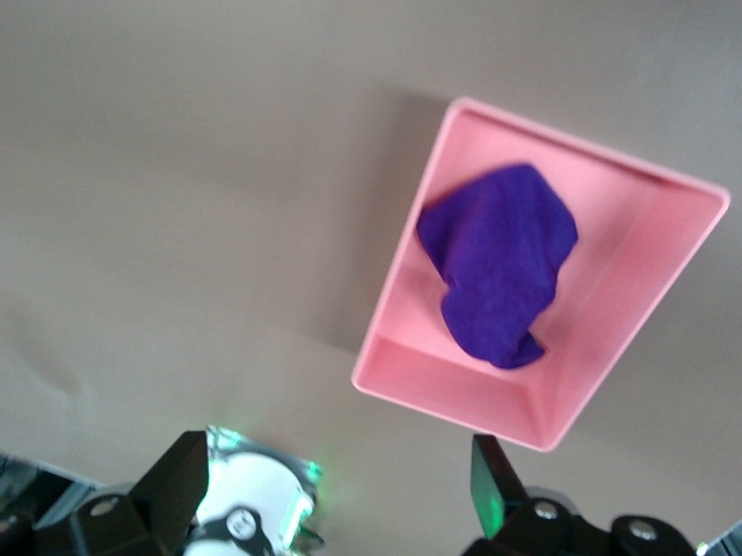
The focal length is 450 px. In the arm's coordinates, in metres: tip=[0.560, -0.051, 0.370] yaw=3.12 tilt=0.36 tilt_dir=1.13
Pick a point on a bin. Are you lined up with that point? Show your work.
Bin: pixel (631, 243)
Where the gripper would land: (411, 188)
Gap right in the picture: about 0.236 m
Gap up in the picture: about -0.047 m
Picture right, in the arm's axes = (cos(yaw), sin(yaw)) = (cos(3.12), sin(3.12)) = (-1.000, 0.022)
Picture up, in the arm's axes = (-sin(yaw), cos(yaw)) = (-0.022, -1.000)
Move = gap right * picture right + gap up * picture up = 0.236 * (-1.000, 0.022) + (-0.047) * (-0.022, -1.000) = (-0.235, 0.052) m
Target = tip + move = (0.560, -0.051) + (-0.235, 0.052) = (0.325, 0.001) m
Distance to move = sqrt((-0.235)^2 + 0.052^2) = 0.241 m
Lined up (within 0.02 m)? 0.241 >= 0.02, so no
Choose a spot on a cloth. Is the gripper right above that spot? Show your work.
Cloth: pixel (499, 278)
Where the gripper would land: (411, 188)
Gap right in the picture: about 0.101 m
Gap up in the picture: about -0.089 m
Picture right, in the arm's axes = (cos(yaw), sin(yaw)) = (cos(3.12), sin(3.12)) = (-1.000, 0.022)
Picture up, in the arm's axes = (-sin(yaw), cos(yaw)) = (-0.022, -1.000)
Move = gap right * picture right + gap up * picture up = 0.101 * (-1.000, 0.022) + (-0.089) * (-0.022, -1.000) = (-0.099, 0.091) m
Target = tip + move = (0.560, -0.051) + (-0.099, 0.091) = (0.461, 0.040) m
Distance to move = sqrt((-0.099)^2 + 0.091^2) = 0.134 m
Lined up (within 0.02 m)? 0.134 >= 0.02, so no
